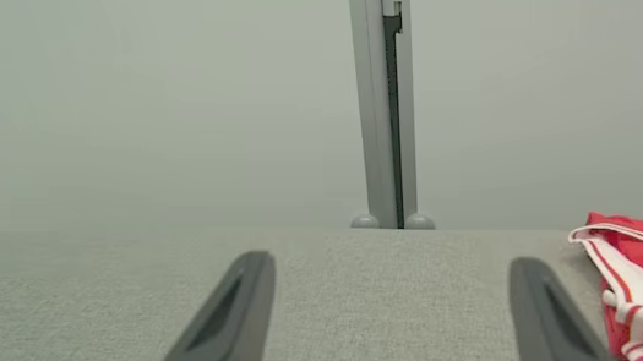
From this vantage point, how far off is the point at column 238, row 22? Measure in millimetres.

717 millimetres

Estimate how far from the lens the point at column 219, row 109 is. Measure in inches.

30 inches

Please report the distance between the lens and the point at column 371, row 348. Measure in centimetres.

31 centimetres

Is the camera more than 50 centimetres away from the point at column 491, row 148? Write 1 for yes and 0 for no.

1

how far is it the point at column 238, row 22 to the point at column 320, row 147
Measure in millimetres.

169 millimetres

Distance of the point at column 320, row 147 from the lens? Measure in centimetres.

75 centimetres

